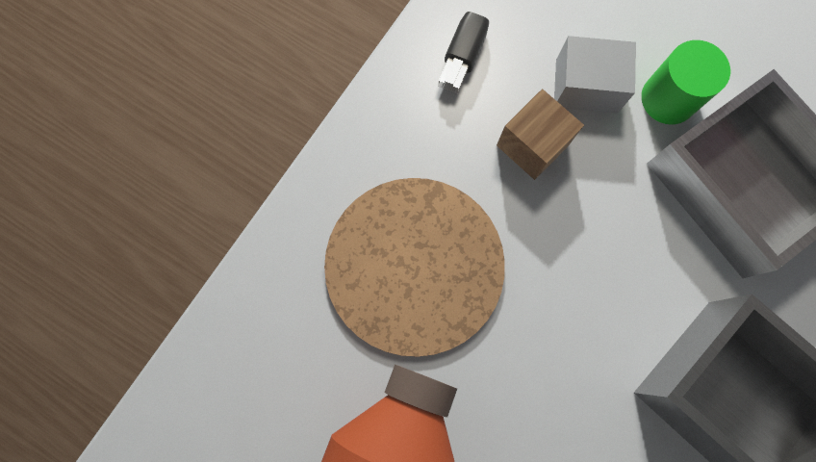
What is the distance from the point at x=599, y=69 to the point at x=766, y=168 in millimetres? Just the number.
105

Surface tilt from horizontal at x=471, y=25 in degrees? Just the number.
1

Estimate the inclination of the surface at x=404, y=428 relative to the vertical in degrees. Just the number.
55

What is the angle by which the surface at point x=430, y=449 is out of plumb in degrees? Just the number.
45

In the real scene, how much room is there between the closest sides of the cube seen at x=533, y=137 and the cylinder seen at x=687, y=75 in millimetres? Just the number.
48

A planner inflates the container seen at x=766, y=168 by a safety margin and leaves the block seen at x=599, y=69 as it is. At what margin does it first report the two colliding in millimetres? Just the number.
31

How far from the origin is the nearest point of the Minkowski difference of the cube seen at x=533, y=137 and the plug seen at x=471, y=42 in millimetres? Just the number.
35

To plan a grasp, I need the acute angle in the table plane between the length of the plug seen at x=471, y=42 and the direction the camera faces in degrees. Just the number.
21

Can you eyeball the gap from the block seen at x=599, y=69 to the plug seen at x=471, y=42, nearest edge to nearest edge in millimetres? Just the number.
41

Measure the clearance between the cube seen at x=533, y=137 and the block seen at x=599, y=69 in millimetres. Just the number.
11

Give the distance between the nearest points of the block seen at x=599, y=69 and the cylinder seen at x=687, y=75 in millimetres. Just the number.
13

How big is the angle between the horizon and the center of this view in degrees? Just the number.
78

